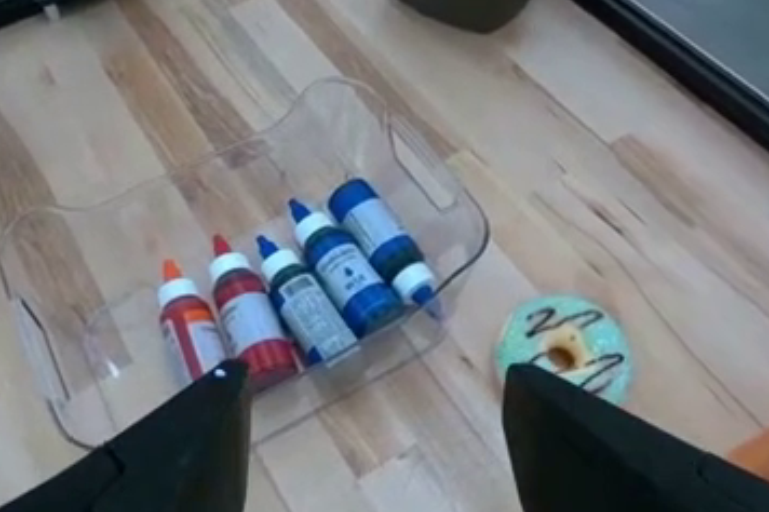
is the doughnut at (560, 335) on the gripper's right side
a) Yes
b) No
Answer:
a
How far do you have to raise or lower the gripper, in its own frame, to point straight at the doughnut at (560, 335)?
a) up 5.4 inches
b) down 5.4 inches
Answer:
b
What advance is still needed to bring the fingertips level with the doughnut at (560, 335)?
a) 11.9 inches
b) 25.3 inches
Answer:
a
